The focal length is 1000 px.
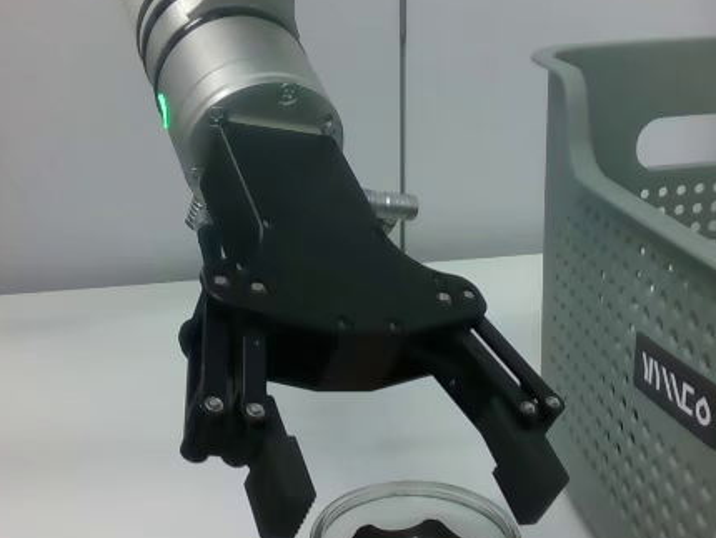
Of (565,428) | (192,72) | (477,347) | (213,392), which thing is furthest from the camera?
(565,428)

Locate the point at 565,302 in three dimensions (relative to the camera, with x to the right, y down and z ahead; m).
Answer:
(0.090, 0.014, 0.435)

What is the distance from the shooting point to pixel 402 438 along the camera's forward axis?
51.1cm

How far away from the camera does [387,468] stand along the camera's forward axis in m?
0.484

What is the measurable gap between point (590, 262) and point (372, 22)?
0.373m

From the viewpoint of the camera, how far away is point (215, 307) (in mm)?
272

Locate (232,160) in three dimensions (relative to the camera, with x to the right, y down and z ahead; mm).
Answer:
(-39, -34, 317)

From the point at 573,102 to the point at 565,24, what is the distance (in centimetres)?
37.0

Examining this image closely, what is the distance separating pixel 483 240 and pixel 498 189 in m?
0.043

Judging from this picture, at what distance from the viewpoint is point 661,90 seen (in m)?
0.485

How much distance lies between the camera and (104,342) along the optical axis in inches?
24.86

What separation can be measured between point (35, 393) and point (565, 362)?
11.82 inches

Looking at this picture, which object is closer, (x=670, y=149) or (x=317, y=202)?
(x=317, y=202)

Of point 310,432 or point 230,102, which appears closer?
point 230,102

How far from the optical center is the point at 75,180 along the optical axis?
72.6 cm

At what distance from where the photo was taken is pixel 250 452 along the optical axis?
25.7cm

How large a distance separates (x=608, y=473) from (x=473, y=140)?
40.8 cm

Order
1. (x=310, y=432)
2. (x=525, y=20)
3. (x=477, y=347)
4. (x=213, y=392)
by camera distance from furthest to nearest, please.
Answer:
(x=525, y=20) > (x=310, y=432) > (x=477, y=347) > (x=213, y=392)

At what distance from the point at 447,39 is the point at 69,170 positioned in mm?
287

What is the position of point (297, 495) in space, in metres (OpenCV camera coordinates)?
(-0.015, 0.055, 0.245)

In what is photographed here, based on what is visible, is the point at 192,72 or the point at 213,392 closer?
the point at 213,392

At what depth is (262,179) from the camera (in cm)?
31.3

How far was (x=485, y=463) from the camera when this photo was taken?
0.487 meters
